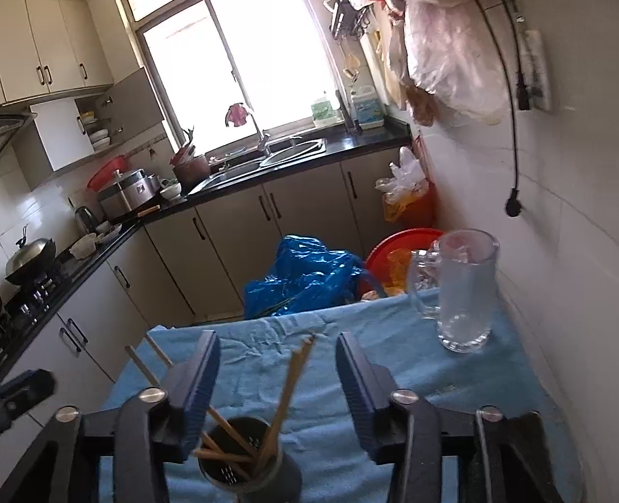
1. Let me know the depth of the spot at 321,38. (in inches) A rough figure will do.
Estimated at 56 in.
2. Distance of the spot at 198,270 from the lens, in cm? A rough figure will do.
Approximately 160 cm.
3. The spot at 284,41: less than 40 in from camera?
Nope
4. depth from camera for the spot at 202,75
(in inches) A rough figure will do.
64 in from the camera.
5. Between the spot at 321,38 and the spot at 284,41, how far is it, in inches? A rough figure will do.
I'd say 10 in.
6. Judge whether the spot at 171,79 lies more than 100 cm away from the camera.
Yep
